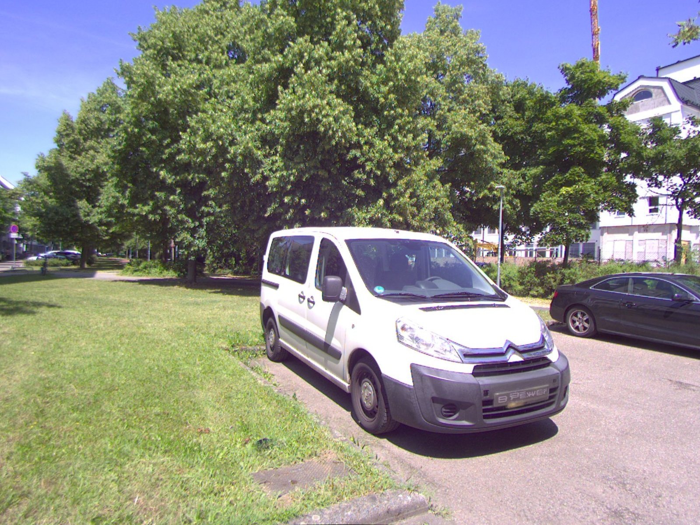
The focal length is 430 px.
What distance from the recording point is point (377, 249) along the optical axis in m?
6.87

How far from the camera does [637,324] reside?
25.8ft

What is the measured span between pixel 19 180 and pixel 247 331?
35330 mm

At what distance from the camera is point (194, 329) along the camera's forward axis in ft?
24.6

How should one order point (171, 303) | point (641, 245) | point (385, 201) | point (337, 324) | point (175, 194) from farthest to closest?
point (641, 245), point (175, 194), point (385, 201), point (171, 303), point (337, 324)

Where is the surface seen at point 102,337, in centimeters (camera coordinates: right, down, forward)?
(-337, 97, 582)

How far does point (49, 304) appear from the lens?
7.65 meters

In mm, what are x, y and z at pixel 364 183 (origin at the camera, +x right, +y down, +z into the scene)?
(469, -2483, 14125)

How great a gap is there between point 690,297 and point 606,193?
37.0 feet

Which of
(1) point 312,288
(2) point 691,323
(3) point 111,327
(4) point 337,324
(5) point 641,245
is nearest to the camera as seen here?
(4) point 337,324

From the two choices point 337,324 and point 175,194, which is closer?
point 337,324

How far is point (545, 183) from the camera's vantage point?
1865 centimetres

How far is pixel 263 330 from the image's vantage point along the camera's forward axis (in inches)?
270

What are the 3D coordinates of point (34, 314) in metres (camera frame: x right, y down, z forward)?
(-4.84, 0.77, 6.56)

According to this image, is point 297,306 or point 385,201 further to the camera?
point 385,201

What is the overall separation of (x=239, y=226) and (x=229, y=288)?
10.1ft

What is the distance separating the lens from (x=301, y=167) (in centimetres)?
1257

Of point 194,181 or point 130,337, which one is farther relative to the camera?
point 194,181

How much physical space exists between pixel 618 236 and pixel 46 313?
5169cm

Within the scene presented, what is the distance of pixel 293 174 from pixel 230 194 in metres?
3.93

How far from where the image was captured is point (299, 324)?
201 inches

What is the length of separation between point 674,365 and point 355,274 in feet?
18.2

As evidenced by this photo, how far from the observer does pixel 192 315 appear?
353 inches
